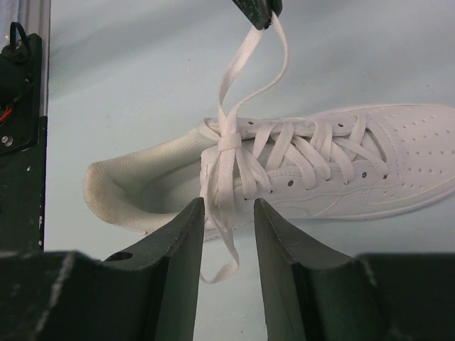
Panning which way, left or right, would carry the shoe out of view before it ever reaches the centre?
left
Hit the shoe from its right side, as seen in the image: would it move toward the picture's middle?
yes
